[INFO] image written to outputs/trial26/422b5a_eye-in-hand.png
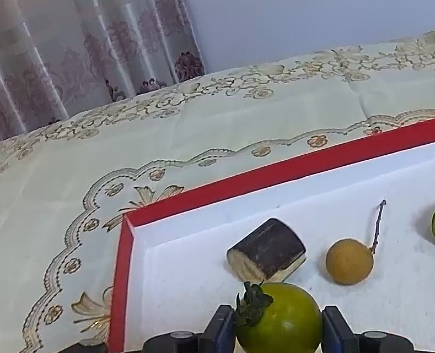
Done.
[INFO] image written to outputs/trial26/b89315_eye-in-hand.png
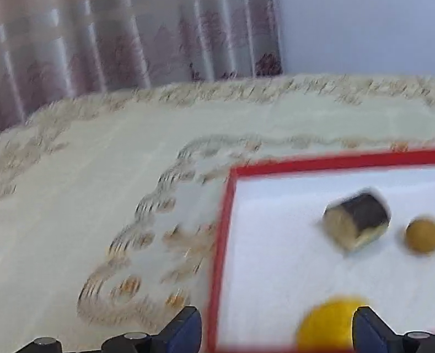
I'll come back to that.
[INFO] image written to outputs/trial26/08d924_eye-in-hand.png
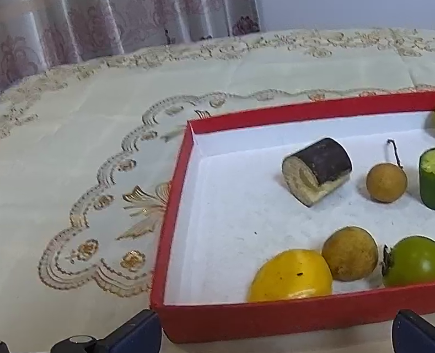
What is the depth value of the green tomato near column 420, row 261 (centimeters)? About 17.9 cm.
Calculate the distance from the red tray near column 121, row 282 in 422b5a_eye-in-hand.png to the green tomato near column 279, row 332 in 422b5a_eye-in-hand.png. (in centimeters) approx 15.0 cm
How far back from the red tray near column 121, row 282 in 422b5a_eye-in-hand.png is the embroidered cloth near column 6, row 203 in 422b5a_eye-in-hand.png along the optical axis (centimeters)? That's about 22.1 cm.
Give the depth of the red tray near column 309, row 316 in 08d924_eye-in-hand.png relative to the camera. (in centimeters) Somewhere near 18.2 cm.
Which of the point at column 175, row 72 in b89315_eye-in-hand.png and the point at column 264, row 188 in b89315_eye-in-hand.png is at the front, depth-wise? The point at column 264, row 188 in b89315_eye-in-hand.png sits closer.
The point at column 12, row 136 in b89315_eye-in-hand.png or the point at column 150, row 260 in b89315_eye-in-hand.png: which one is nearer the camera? The point at column 150, row 260 in b89315_eye-in-hand.png is in front.
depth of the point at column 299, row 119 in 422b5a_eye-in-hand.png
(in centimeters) 42.4 cm or so.
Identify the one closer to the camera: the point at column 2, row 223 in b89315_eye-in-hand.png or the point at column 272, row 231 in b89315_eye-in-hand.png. The point at column 272, row 231 in b89315_eye-in-hand.png is closest.
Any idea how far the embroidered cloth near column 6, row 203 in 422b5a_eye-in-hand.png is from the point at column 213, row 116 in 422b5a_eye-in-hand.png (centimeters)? Around 28.1 cm.
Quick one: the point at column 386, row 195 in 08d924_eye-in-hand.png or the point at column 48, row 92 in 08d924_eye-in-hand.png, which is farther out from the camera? That's the point at column 48, row 92 in 08d924_eye-in-hand.png.
